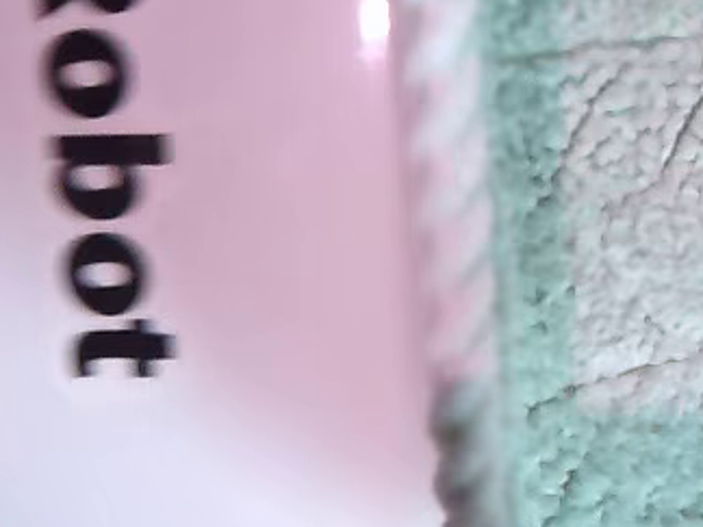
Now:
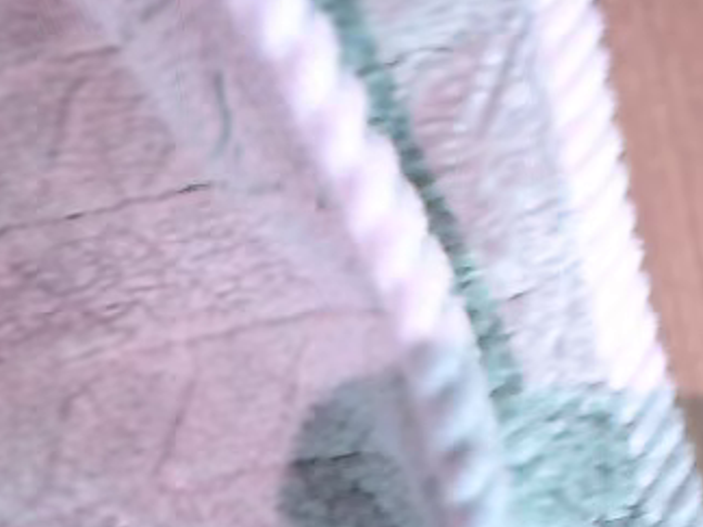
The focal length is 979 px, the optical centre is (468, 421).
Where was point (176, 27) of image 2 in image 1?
out of view
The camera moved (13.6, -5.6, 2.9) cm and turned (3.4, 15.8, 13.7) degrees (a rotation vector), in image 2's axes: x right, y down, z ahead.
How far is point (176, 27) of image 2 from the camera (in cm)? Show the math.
Same point in image 1: out of view, so can't triangulate
Depth ≈ 14.1 cm
